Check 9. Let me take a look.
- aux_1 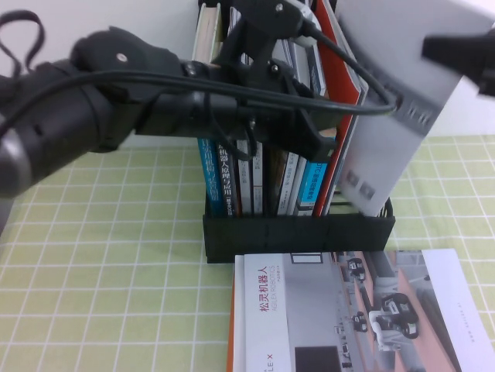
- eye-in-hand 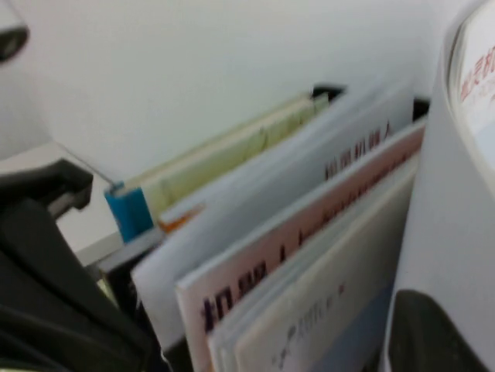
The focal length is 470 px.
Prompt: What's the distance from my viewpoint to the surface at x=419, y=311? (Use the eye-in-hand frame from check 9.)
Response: 4 inches

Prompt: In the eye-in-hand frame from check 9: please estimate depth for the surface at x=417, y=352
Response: 3 inches

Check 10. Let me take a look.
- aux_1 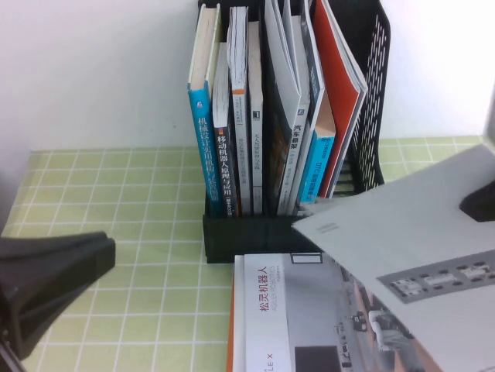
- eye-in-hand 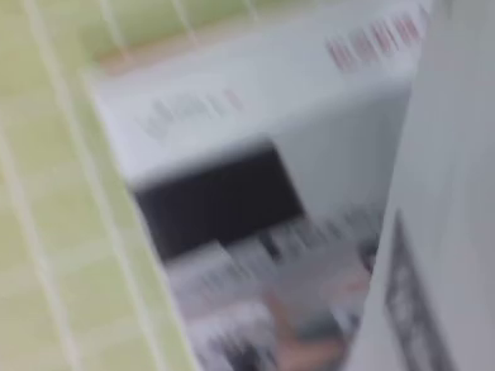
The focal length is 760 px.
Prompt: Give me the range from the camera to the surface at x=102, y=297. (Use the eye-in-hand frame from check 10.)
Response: 17 inches

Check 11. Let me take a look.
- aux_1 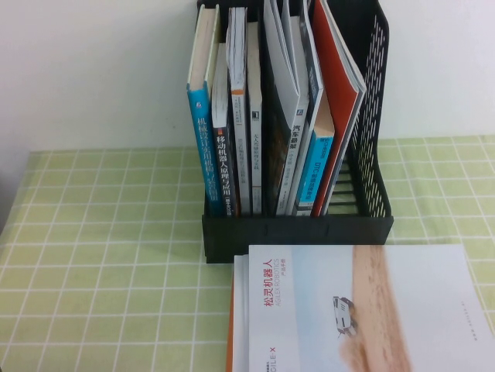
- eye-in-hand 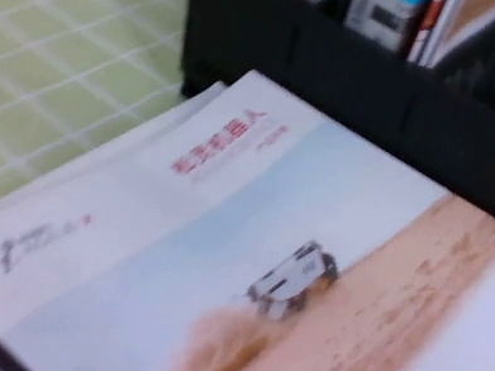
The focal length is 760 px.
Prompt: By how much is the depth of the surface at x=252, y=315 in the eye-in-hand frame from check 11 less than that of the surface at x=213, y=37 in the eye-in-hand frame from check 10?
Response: 4 inches

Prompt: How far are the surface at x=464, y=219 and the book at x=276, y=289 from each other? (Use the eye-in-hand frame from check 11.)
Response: 4 inches

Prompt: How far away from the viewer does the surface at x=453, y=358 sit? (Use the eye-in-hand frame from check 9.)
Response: 3 inches

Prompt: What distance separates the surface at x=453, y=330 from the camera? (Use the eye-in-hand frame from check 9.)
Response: 4 inches

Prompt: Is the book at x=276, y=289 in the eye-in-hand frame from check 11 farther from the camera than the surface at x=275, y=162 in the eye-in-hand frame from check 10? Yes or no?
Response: No

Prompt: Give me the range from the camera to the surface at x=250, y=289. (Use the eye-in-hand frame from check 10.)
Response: 15 inches

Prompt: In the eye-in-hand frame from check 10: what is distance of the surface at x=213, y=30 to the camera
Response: 18 inches

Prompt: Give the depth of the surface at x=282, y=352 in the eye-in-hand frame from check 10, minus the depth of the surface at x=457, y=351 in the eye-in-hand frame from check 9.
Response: 12 inches

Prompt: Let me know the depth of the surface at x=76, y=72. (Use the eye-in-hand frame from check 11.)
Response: 20 inches

